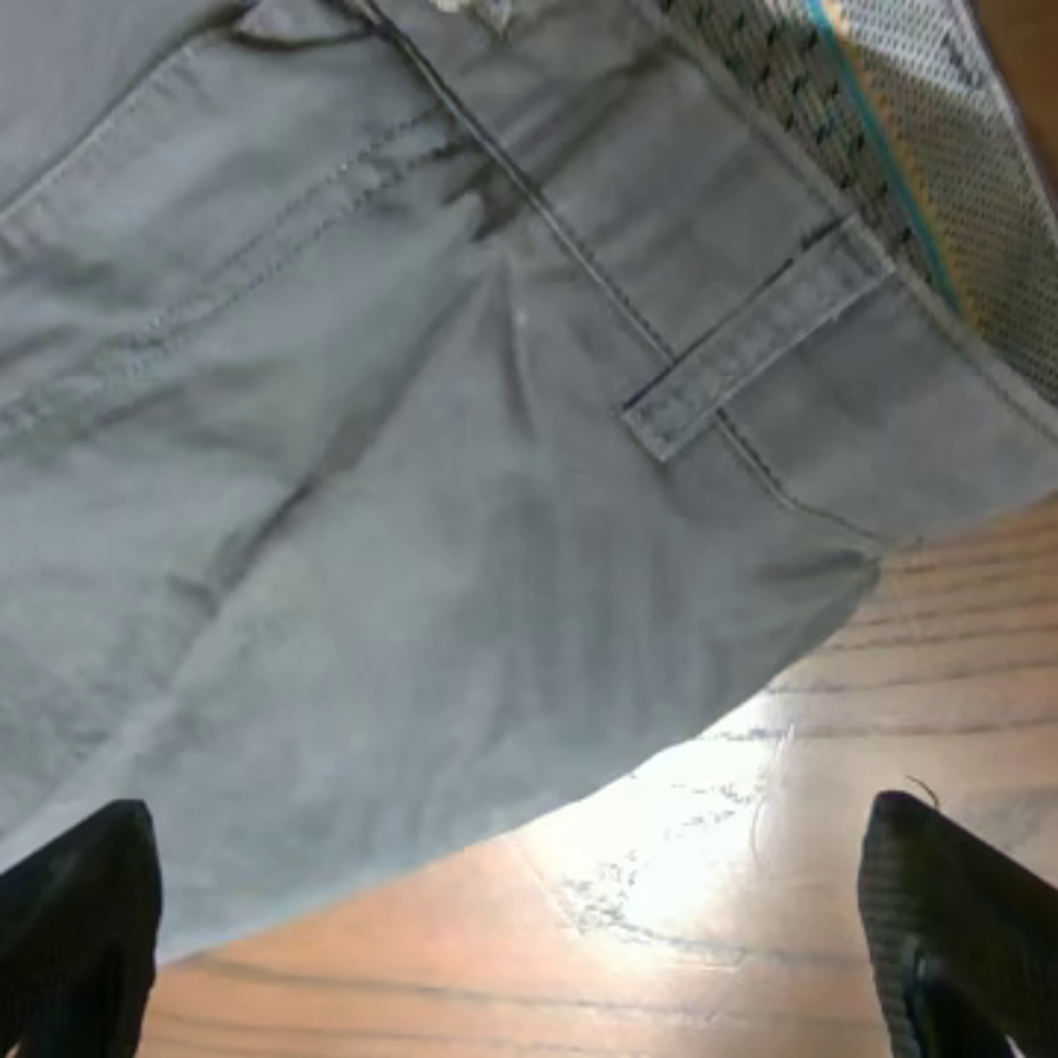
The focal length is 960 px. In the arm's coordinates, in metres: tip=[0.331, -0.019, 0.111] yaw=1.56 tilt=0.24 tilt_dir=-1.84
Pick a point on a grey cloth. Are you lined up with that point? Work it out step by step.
Grey cloth: at (248, 336)
Going straight down, the gripper lands at: (636, 489)
Offset right in the image ≈ -0.084 m
Offset up in the image ≈ 0.030 m
Image right, in the arm's axes = (cos(yaw), sin(yaw)) = (cos(1.56), sin(1.56)) = (0.011, 1.000)
Image up, in the arm's axes = (-sin(yaw), cos(yaw)) = (-1.000, 0.011)
Move = offset right · image right + offset up · image up = -0.084 · (0.011, 1.000) + 0.030 · (-1.000, 0.011) = (-0.031, -0.084) m
New position = tip + move = (0.331, -0.019) + (-0.031, -0.084) = (0.300, -0.103) m
Distance to move = √((-0.031)² + (-0.084)²) = 0.090 m
Lined up (within 0.02 m)? 0.090 ≥ 0.02, so no
